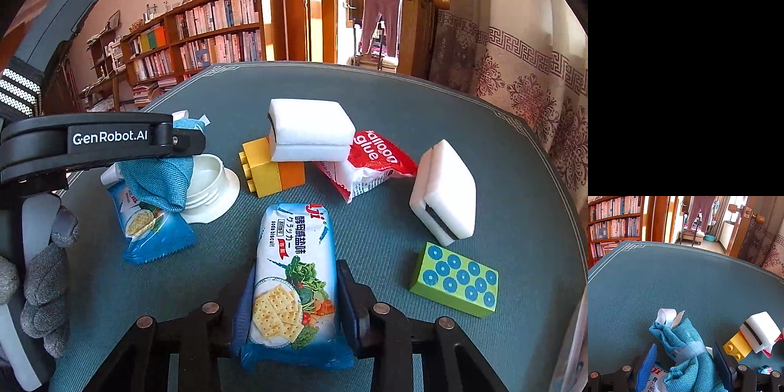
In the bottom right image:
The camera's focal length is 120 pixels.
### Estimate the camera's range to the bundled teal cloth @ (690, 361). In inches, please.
Maybe 3.7 inches.

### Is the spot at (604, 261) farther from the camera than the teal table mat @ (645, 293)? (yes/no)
Yes.

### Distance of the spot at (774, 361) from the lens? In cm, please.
About 14.7 centimeters.

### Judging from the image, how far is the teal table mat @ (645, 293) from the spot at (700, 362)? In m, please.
I'd say 0.165 meters.

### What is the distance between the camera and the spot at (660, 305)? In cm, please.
About 20.2 centimeters.

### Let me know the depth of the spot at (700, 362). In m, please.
The spot at (700, 362) sits about 0.092 meters away.

